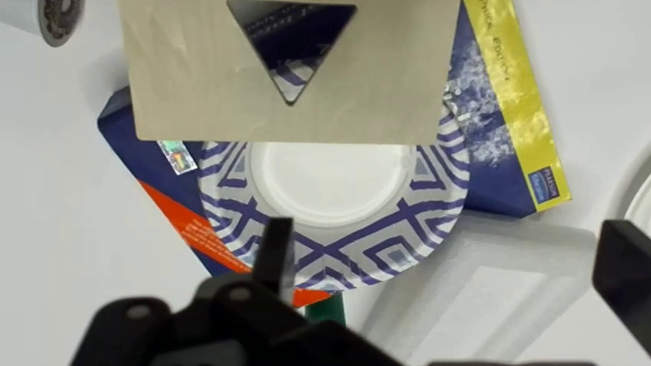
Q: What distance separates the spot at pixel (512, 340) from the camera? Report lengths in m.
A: Looks like 0.440 m.
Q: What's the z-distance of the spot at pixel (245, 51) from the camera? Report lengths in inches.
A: That's 8.6 in.
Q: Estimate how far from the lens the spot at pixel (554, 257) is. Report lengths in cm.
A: About 37.2 cm from the camera.
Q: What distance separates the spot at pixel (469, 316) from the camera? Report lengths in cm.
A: 41.7 cm or so.
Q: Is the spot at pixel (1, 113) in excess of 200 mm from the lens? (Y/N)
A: Y
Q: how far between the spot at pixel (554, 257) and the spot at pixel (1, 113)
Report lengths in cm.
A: Close to 37.1 cm.
